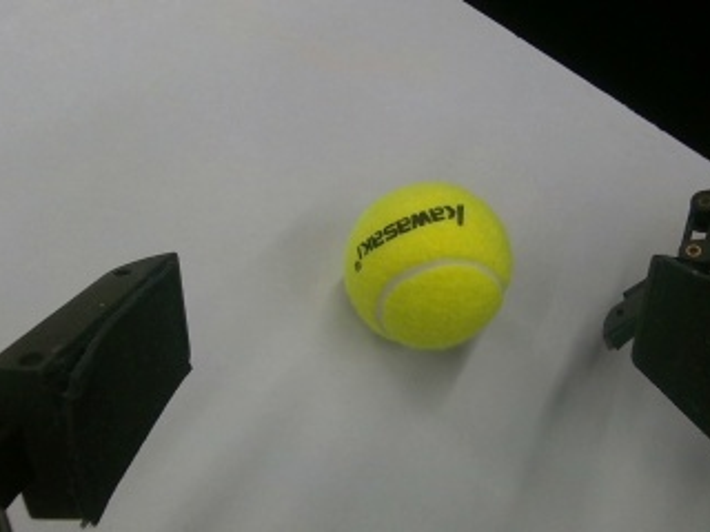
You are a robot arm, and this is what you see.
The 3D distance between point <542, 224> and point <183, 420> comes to 20.8 centimeters.
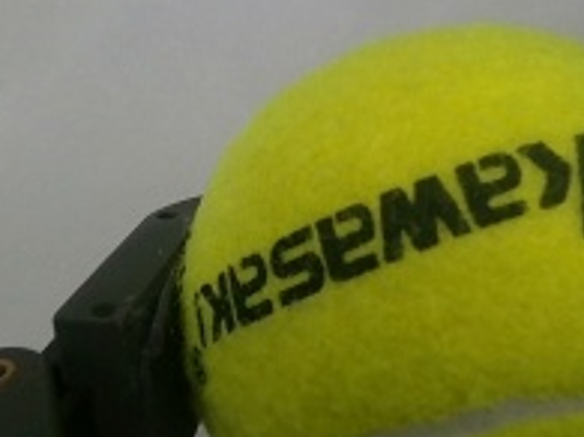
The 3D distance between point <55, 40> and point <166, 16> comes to 2.9 centimeters.
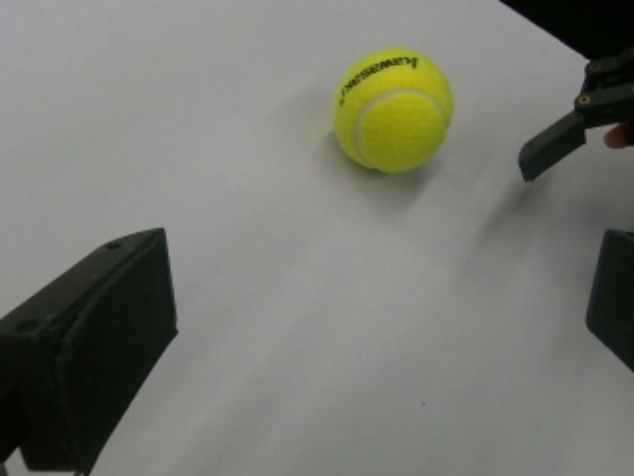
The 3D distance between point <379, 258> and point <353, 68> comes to 10.2 centimeters.
